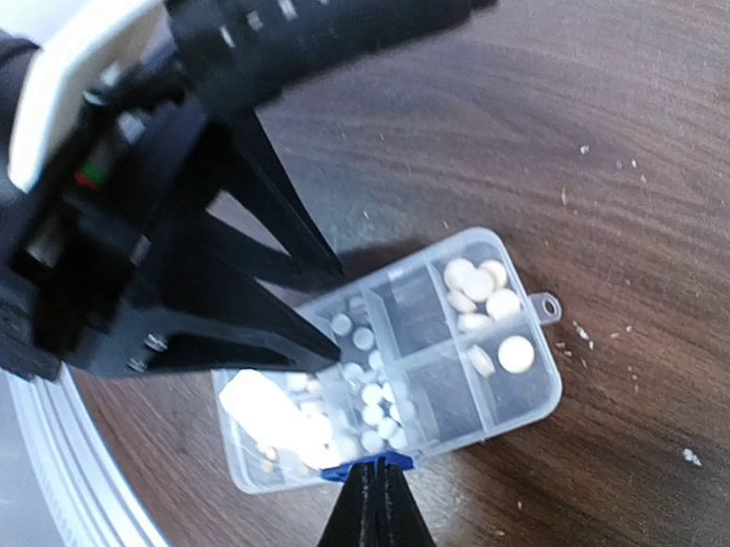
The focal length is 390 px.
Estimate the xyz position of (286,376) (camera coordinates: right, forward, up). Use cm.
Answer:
(-3.2, 15.4, -4.2)

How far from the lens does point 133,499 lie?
184 mm

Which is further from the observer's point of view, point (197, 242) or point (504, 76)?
point (504, 76)

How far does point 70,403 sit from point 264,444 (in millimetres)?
218

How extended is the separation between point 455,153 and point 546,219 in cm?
5.1

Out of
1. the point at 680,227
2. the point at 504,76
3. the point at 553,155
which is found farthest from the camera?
the point at 504,76

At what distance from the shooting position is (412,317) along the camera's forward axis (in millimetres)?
142

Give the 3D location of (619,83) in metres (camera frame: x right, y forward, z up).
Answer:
(0.116, 0.137, 0.087)

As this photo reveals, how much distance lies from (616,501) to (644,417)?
3.0cm

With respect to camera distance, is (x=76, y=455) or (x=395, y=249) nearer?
(x=395, y=249)

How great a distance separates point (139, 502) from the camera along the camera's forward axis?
0.593ft

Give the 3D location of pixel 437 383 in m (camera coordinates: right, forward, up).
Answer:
(0.025, 0.131, -0.039)

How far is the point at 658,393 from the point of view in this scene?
0.101 meters

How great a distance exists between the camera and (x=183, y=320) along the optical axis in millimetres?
77

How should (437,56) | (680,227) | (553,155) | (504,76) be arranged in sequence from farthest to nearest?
(437,56) > (504,76) > (553,155) > (680,227)

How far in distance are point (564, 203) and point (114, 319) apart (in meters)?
0.150

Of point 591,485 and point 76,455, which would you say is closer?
point 591,485

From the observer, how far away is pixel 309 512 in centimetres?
14.0

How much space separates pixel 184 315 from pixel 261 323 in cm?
2.4

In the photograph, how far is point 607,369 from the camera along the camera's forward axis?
11.2cm

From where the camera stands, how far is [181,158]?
0.081 m

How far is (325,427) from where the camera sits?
0.142m

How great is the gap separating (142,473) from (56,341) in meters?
0.176
